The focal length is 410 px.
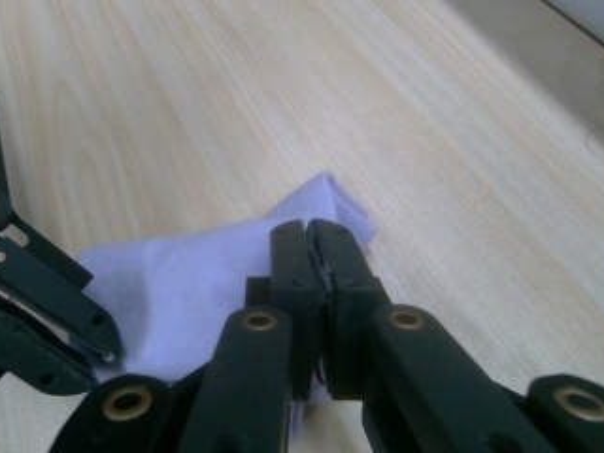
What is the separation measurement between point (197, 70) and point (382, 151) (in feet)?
0.302

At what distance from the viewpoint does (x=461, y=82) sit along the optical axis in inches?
6.44

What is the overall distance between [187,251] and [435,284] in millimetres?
77

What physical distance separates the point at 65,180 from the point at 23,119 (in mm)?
46

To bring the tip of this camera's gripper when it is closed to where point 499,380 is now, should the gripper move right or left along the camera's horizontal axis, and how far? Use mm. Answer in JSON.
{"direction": "right", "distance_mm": 55}

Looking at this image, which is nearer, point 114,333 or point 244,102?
point 114,333

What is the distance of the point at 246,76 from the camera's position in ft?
0.580

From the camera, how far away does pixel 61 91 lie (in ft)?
0.606

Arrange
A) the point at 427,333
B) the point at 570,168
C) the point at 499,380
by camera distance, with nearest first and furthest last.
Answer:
1. the point at 427,333
2. the point at 499,380
3. the point at 570,168

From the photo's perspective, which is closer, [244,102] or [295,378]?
[295,378]

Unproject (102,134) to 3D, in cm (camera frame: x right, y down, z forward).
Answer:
(-8.6, -4.0, 17.1)

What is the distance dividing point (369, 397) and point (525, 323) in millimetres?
75

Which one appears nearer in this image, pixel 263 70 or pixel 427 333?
pixel 427 333

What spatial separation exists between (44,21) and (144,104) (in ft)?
0.309

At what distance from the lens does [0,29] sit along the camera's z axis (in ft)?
0.687

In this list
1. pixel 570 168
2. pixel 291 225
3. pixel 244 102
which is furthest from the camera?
pixel 244 102

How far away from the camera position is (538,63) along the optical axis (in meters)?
0.164

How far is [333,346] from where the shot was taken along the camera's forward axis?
74 millimetres

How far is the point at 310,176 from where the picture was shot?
0.499 feet

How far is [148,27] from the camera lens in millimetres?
198

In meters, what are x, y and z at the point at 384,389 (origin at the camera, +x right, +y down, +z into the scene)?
(0.012, 0.025, 0.064)

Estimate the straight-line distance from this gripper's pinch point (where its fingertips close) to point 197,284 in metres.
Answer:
0.030

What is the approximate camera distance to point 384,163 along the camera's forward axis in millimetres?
151

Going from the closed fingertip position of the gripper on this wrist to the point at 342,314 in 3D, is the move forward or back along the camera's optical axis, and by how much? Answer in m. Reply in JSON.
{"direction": "back", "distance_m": 0.040}

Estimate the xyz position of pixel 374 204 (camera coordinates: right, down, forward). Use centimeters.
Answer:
(2.5, -0.8, 14.5)

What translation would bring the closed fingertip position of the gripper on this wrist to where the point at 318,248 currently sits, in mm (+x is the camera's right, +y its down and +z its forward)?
(4, -2, -24)

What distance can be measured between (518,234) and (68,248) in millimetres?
157
